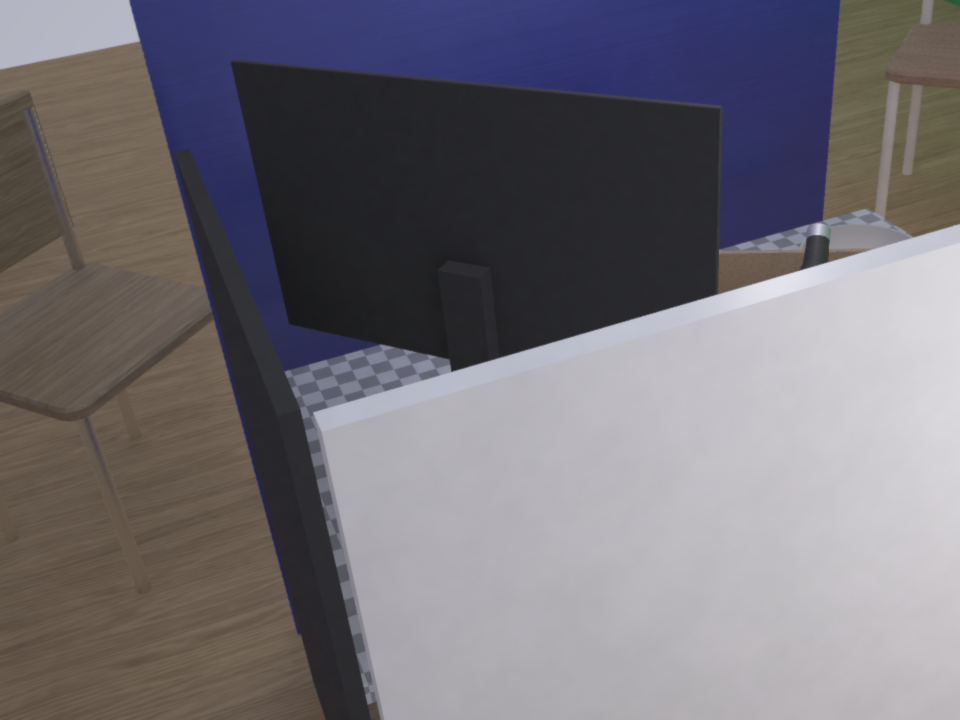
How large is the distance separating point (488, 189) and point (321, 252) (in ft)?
0.899

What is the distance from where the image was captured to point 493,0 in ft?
5.371

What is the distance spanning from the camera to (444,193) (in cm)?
126.5

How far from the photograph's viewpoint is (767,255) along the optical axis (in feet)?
5.181

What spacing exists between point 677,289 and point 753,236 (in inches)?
35.41

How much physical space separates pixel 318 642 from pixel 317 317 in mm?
410

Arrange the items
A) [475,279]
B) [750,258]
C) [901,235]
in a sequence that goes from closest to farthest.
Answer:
[475,279], [750,258], [901,235]

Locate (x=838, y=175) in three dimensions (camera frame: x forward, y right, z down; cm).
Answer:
(348.0, 109.8, -56.5)

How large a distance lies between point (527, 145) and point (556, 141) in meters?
0.035

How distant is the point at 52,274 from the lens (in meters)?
3.432

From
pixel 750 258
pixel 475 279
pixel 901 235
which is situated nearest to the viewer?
pixel 475 279

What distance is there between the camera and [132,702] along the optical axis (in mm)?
2022

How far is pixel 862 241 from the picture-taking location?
5.751ft

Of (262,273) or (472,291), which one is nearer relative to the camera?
(472,291)

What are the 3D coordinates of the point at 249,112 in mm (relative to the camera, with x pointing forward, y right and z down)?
(1338, -271, -291)

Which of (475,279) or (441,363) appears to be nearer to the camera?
(475,279)

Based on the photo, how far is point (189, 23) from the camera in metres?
1.504

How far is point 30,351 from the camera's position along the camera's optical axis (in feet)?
7.107

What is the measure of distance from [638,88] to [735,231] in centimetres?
35.6

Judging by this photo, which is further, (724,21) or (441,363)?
(724,21)

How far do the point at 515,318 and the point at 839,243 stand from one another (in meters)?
0.692

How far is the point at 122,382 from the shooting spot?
81.28 inches

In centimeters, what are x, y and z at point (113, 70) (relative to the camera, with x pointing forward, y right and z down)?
(500.7, -161.5, -127.6)
